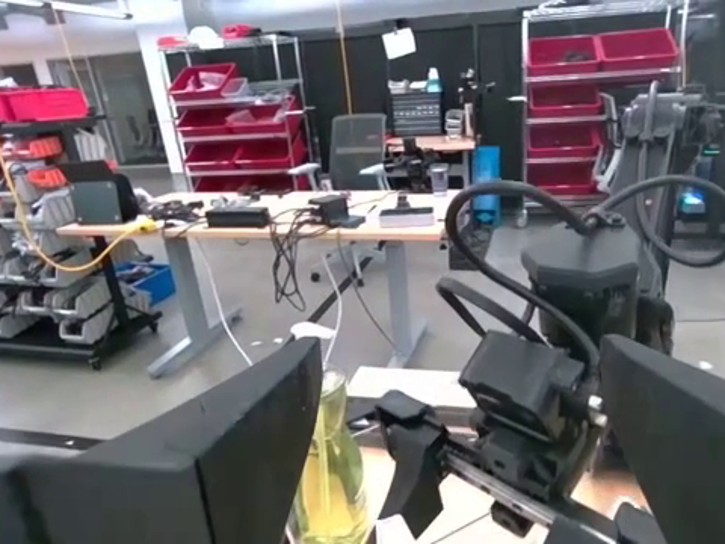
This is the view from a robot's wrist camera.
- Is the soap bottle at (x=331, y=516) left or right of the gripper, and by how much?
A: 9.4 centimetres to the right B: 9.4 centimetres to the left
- B
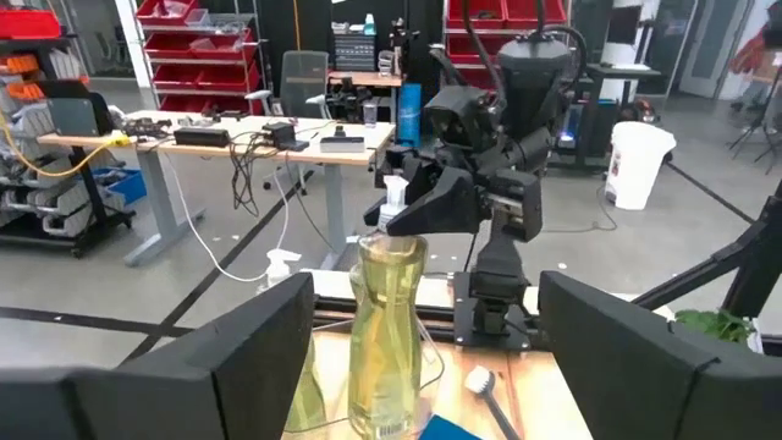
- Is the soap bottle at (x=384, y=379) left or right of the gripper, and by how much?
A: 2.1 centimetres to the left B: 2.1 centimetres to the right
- A
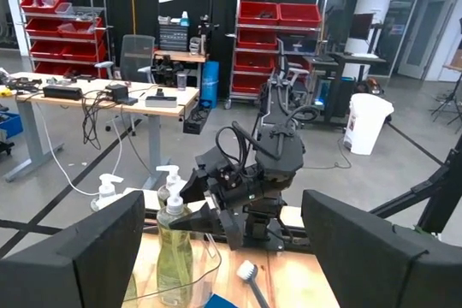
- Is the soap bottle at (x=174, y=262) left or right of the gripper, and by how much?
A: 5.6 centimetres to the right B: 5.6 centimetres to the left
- B
